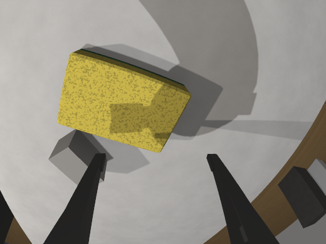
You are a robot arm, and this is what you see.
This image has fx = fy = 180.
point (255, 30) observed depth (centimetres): 15
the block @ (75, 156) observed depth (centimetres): 15
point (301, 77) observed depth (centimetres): 18
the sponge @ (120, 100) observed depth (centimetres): 14
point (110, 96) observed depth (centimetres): 14
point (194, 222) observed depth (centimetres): 32
